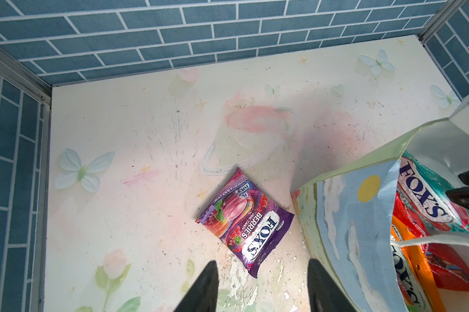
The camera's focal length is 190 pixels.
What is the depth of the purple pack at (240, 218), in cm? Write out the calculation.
Physical size ≈ 15.3 cm
Opposite edges: (215, 196), (274, 247)
Size in pixels = √((274 - 215)² + (247 - 196)²) = 78 px
Distance = focal length · physical size / size in pixels = 190 · 15.3 / 78 = 37.3 cm
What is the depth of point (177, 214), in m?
0.398
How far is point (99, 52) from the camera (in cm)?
44.7
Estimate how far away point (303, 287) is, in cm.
38.1
